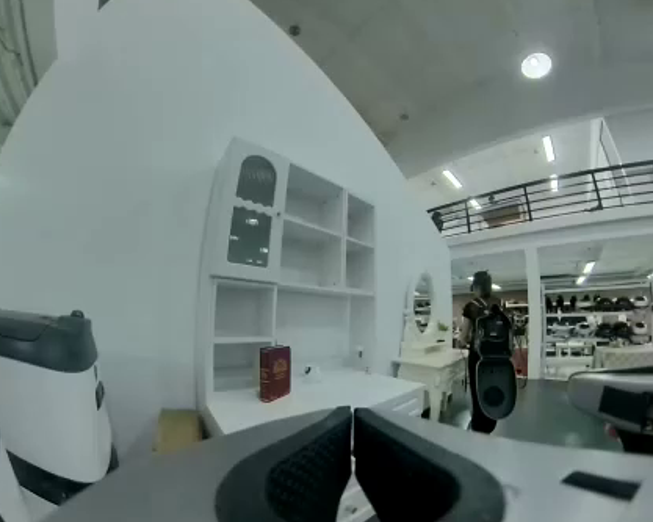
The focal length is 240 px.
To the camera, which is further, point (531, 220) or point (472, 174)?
point (472, 174)

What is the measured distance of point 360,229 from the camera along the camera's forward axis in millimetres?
1713

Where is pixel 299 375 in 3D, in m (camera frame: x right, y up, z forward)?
(-0.174, -0.696, 1.341)

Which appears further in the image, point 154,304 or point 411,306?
point 411,306

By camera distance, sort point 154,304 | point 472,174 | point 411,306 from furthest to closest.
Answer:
point 472,174
point 411,306
point 154,304

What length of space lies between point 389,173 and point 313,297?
5.106ft

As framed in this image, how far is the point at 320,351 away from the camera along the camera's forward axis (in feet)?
4.859

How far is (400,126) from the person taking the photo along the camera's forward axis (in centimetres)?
563.0

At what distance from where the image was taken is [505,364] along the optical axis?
1331 mm

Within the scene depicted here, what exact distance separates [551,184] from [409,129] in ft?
11.840

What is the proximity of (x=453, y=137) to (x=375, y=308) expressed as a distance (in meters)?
5.229

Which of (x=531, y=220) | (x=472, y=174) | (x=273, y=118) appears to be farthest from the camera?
(x=472, y=174)

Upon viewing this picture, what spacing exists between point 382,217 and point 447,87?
4499 mm

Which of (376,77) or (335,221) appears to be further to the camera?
(376,77)

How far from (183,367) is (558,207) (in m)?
5.925

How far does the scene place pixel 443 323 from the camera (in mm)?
2613

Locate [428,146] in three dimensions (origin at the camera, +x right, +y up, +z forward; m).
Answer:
(2.383, 2.824, 5.179)

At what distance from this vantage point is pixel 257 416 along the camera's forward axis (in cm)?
73.4

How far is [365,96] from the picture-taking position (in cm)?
466.6

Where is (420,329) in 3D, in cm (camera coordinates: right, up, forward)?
(98.1, -71.4, 227.0)

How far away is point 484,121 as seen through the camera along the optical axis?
420.9 cm

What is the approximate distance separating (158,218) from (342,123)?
164.3 centimetres

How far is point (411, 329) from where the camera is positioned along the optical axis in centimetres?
210.6
